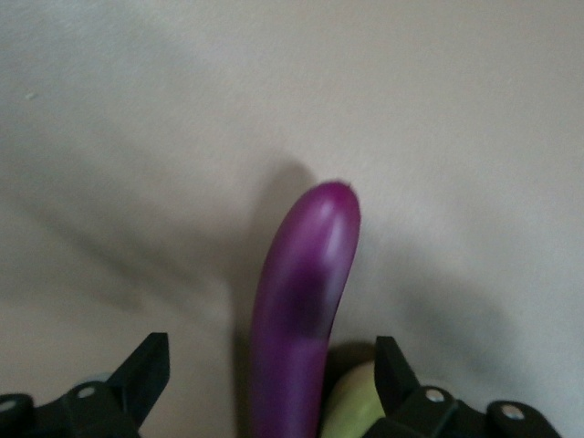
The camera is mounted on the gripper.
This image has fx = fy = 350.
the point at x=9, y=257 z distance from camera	16.2 centimeters
